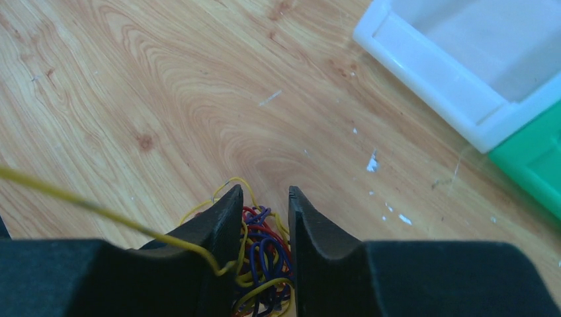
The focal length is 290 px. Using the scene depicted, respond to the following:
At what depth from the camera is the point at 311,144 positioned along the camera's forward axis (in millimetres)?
210

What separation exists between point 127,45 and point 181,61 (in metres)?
0.061

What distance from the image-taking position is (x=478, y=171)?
191mm

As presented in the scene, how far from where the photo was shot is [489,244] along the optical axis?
34mm

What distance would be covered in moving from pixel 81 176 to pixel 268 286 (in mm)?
173

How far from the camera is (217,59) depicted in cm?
24.8

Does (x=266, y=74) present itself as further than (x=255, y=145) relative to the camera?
Yes

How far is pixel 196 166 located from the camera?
21.2 cm

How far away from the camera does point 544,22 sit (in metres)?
0.227

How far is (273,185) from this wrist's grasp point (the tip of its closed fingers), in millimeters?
52

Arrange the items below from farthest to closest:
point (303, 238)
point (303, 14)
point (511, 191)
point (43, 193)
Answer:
1. point (303, 14)
2. point (43, 193)
3. point (511, 191)
4. point (303, 238)

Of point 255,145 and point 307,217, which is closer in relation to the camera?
point 307,217

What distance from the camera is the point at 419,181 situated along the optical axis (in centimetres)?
19.2

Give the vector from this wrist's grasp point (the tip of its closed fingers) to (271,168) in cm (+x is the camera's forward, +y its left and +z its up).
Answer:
(5.7, -0.1, 1.1)

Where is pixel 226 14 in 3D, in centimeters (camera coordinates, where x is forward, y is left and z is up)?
(26.7, 4.8, 13.5)

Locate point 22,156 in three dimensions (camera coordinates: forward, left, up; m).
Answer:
(0.230, 0.209, 0.000)

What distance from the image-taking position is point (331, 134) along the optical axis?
21.1 cm

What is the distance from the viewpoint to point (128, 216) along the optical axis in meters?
0.203

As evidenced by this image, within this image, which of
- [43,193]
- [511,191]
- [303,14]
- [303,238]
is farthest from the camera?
[303,14]

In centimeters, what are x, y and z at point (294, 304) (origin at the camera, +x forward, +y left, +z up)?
(17.0, -1.0, -8.9)

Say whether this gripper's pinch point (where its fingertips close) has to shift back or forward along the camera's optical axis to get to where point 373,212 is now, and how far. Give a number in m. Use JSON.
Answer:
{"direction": "forward", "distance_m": 0.038}

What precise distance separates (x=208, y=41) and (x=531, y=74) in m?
0.260

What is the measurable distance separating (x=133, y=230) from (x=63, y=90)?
0.154 m

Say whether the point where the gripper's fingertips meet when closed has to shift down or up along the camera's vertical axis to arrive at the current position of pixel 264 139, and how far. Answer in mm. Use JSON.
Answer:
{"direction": "up", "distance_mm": 33}

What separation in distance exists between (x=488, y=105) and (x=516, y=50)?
0.337ft

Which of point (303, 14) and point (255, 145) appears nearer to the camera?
point (255, 145)

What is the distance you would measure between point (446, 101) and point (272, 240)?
5.36 inches
